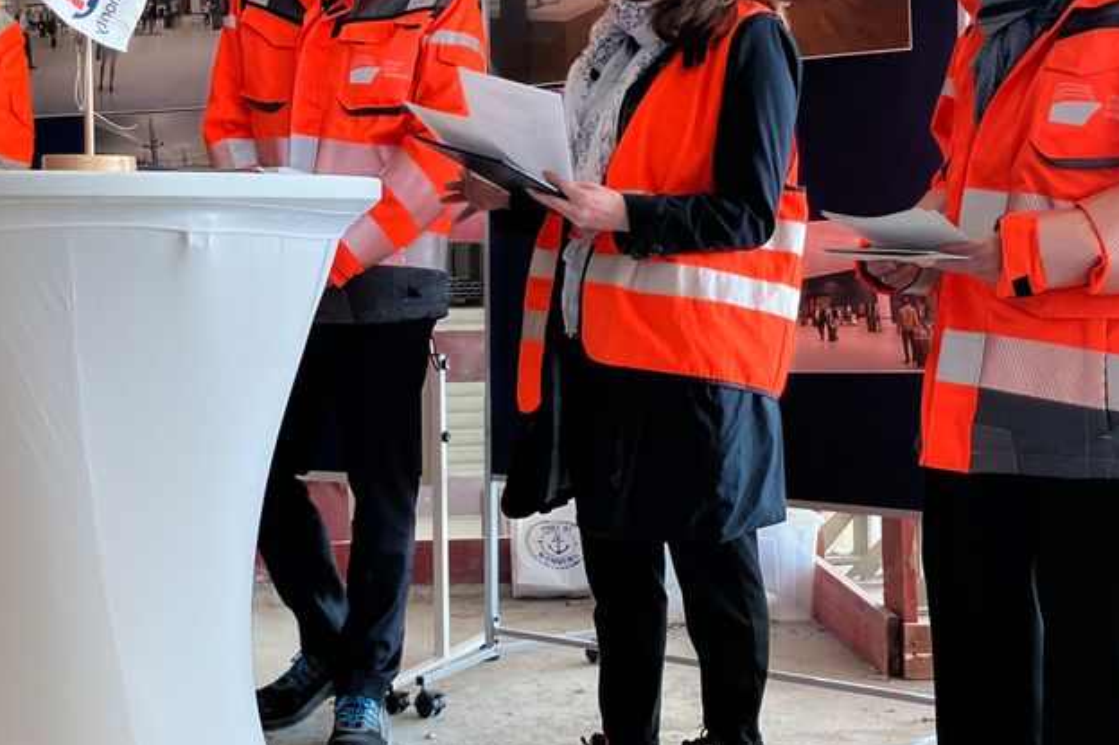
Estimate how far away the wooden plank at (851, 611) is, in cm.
344.3
